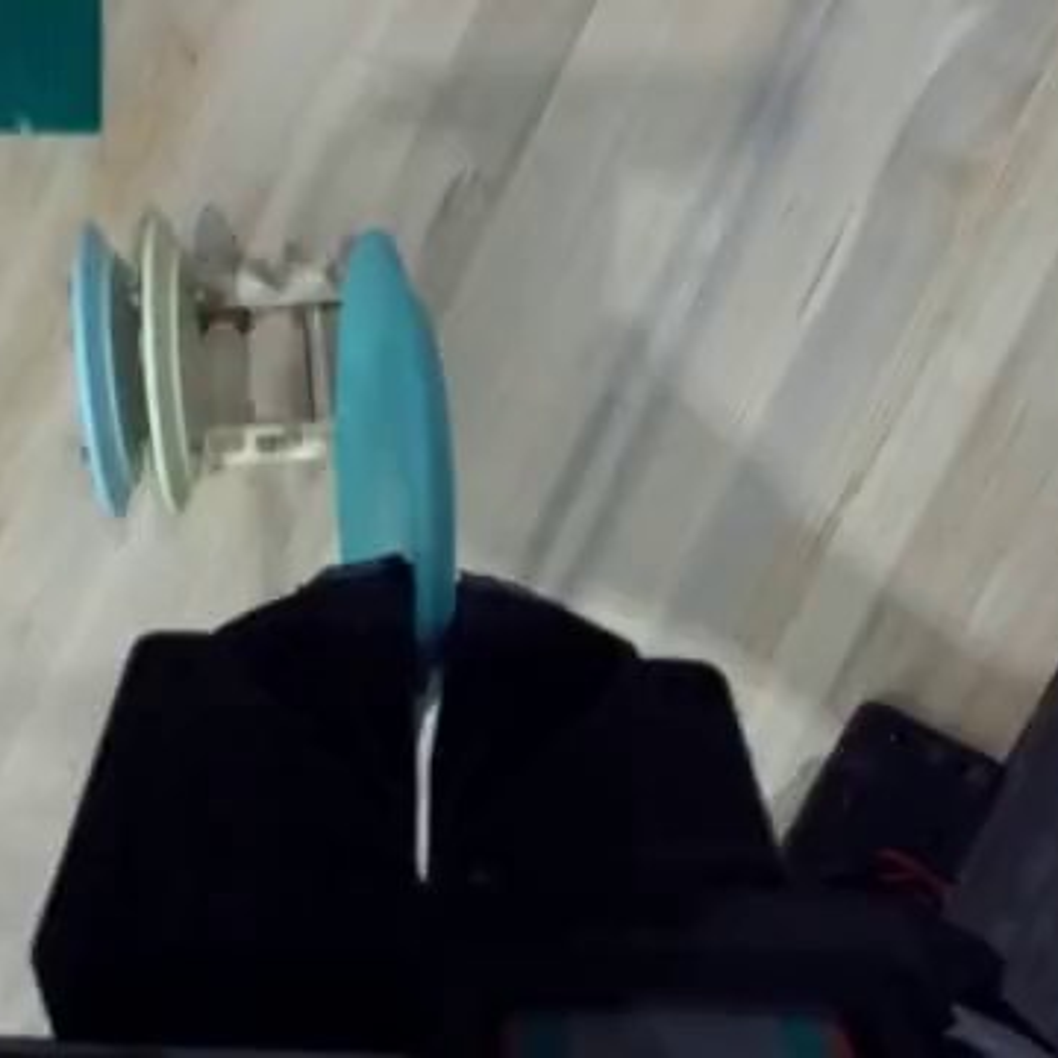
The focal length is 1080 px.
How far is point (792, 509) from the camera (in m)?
0.47
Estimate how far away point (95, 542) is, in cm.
48.1
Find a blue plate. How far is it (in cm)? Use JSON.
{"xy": [98, 283], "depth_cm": 36.6}
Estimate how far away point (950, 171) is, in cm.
45.1
